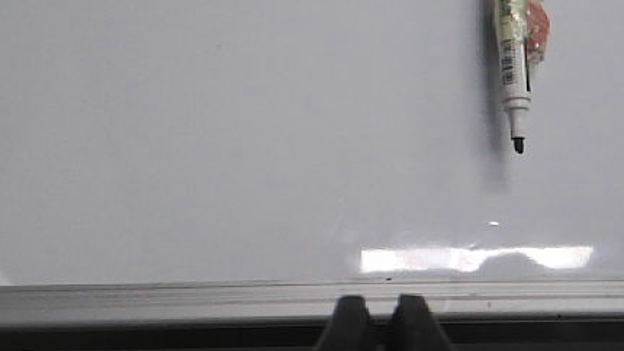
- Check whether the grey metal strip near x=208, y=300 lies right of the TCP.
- No.
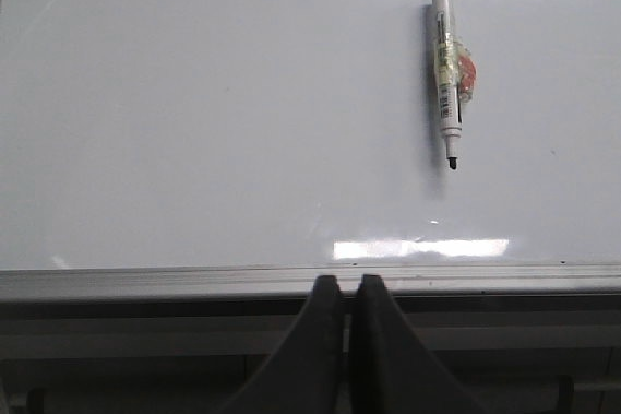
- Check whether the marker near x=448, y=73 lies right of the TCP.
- Yes.
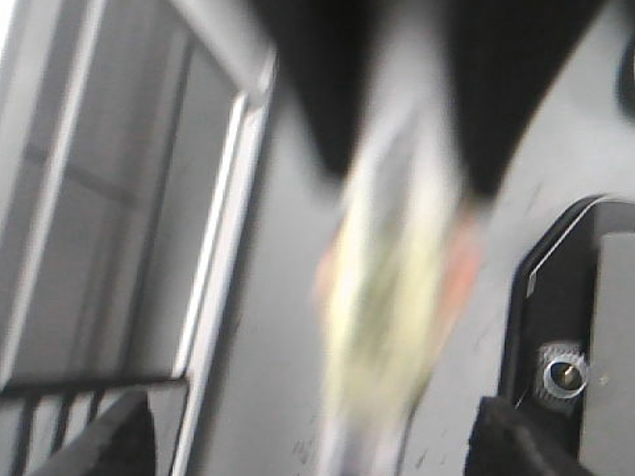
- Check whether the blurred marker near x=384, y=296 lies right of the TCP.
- Yes.
